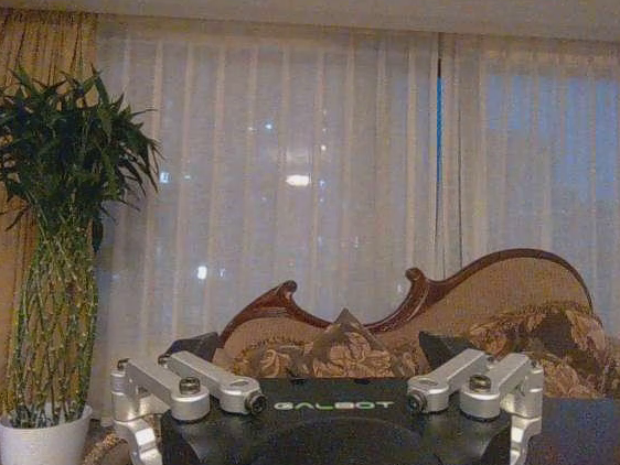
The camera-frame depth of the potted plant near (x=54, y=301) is 1.734 m.
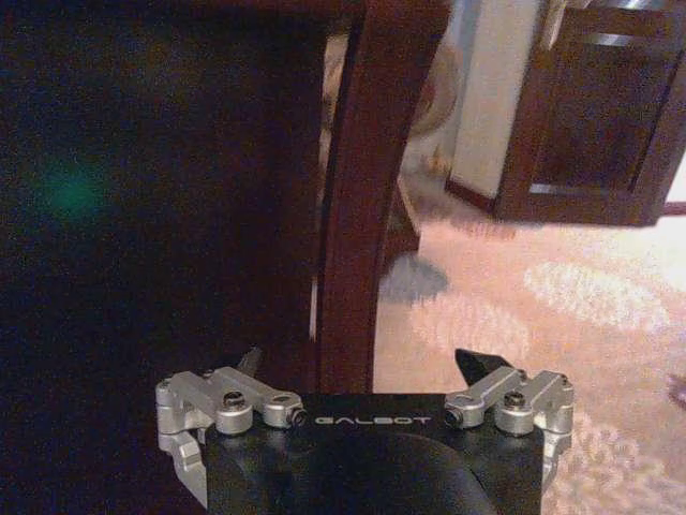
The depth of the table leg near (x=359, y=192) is 0.420 m.
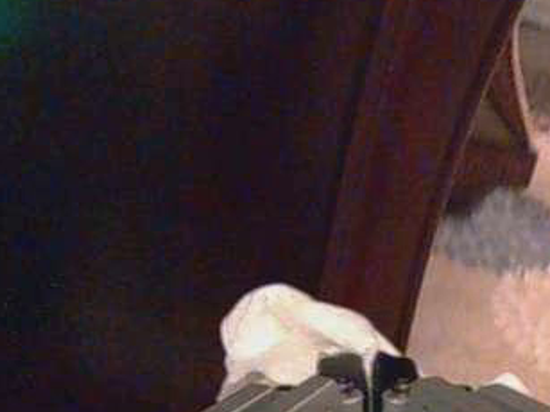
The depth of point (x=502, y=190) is 1.408 m.
